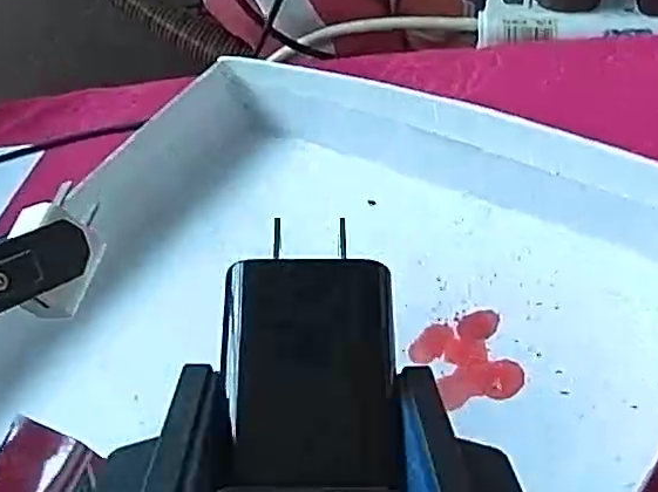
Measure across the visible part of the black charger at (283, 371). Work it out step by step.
Real span ≈ 2.8 cm
Endpoints: (222, 370), (394, 373)
Apparent span = √((394 − 222)² + (373 − 370)²) = 172 px
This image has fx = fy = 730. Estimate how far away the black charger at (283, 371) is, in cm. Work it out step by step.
Distance from the camera = focal length × real span ÷ apparent span = 730 × 2.8 ÷ 172 = 11.9 cm
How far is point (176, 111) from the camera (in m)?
0.33
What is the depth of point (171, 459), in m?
0.09
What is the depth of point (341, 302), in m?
0.12
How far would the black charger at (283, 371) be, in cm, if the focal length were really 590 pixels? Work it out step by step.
Distance from the camera = focal length × real span ÷ apparent span = 590 × 2.8 ÷ 172 = 9.6 cm
